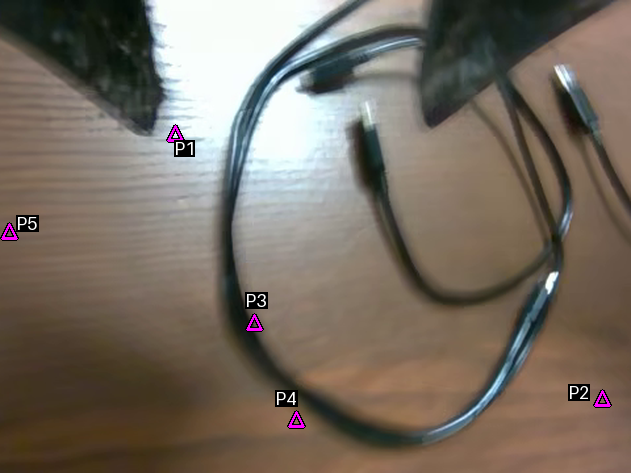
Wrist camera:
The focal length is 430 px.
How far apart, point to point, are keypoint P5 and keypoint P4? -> 0.139 m.
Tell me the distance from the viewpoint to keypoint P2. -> 0.232 m.
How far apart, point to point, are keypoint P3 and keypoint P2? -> 0.193 m.
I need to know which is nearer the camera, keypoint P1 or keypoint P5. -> Keypoint P5.
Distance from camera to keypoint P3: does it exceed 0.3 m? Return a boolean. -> False
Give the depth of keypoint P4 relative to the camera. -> 0.182 m.
